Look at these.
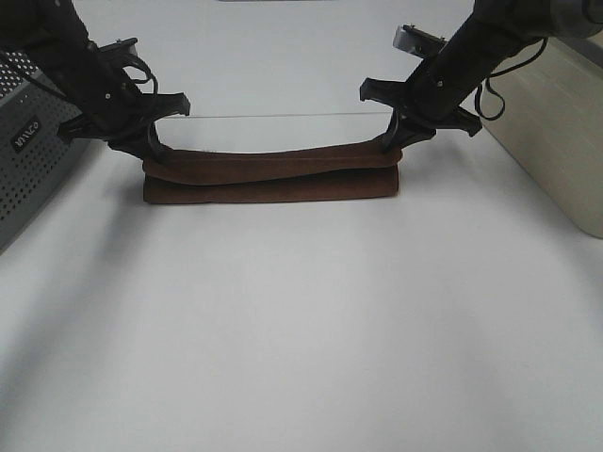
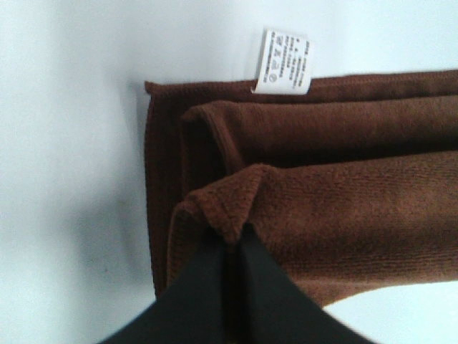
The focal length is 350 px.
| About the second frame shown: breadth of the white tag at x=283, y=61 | 3 centimetres |
